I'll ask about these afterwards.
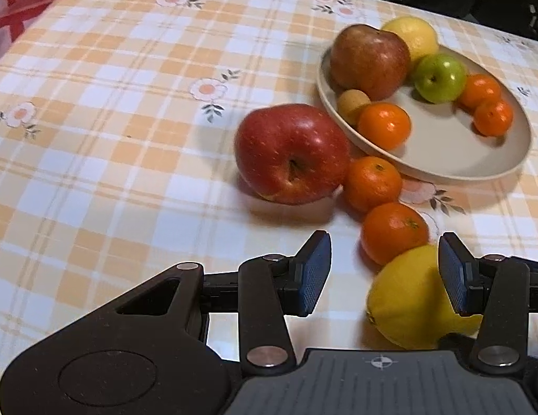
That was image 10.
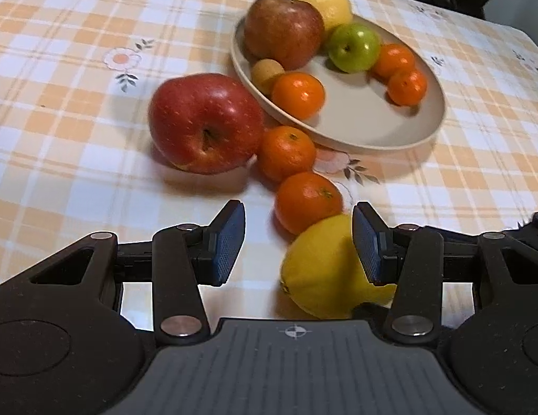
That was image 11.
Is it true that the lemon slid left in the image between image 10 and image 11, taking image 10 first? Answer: yes
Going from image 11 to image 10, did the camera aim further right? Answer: no
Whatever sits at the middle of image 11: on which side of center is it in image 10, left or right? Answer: right
